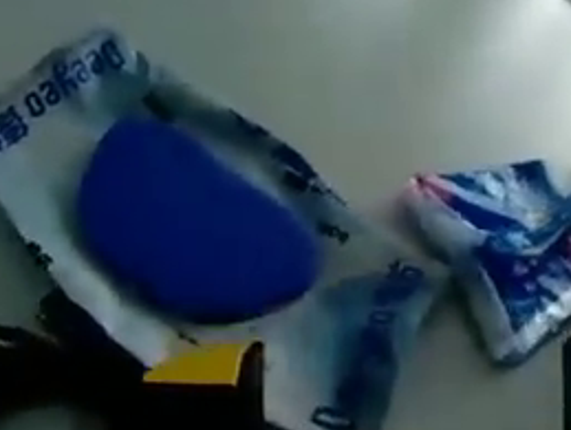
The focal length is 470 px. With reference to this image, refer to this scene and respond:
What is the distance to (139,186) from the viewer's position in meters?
0.19

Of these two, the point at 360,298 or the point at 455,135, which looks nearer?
the point at 360,298

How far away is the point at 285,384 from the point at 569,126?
0.36 m

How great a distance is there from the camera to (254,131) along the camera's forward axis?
0.23m

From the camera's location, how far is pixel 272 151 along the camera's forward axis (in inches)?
9.04

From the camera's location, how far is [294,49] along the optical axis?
0.30m

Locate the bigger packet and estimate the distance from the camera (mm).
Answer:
[179,221], 185 mm

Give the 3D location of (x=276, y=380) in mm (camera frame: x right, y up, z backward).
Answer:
(-5, -56, -153)

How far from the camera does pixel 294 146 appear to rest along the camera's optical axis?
247 mm

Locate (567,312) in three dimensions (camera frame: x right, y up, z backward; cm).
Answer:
(15.1, -5.9, -22.0)

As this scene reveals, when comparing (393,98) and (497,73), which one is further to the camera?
(497,73)

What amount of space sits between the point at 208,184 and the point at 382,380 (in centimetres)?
10.7

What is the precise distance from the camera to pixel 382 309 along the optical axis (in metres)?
0.18

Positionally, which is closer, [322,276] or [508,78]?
[322,276]

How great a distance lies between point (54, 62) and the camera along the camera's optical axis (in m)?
0.20

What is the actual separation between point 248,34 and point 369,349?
22.2cm

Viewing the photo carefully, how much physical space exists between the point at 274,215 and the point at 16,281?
114 millimetres

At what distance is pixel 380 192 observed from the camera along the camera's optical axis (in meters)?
0.24
